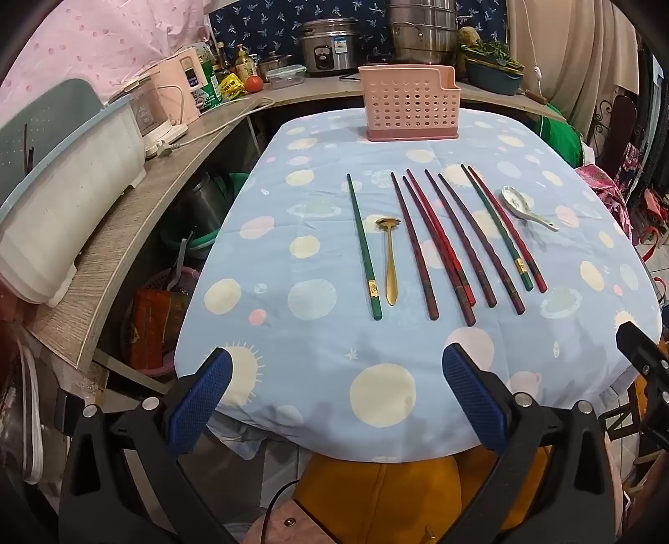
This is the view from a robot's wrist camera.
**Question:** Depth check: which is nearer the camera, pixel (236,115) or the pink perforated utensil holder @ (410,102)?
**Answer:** It's the pink perforated utensil holder @ (410,102).

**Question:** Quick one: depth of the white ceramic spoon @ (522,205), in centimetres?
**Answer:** Somewhere near 28.6 centimetres.

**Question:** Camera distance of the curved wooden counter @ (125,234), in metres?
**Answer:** The curved wooden counter @ (125,234) sits about 0.273 metres away.

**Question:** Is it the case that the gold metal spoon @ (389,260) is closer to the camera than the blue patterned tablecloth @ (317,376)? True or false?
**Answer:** False.

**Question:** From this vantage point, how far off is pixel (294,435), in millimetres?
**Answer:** The camera is 182 millimetres from pixel (294,435).

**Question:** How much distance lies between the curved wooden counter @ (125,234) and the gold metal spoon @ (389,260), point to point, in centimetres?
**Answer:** The distance is about 35.9 centimetres.

